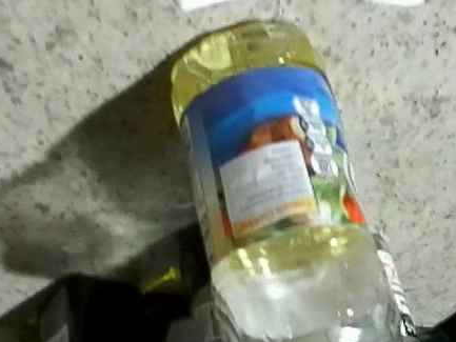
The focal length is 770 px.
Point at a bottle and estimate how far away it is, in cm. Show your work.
Pixel: (279, 299)
Endpoints: (213, 294), (375, 247)
Apparent size = sqrt((375 - 213)**2 + (294 - 247)**2) = 169 px
Actual size ~ 7.1 cm
Distance from the camera = focal length * actual size / apparent size = 770 * 7.1 / 169 = 32.3 cm
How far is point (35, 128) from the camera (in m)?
0.389
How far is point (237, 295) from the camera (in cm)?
32.0
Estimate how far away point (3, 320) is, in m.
0.535
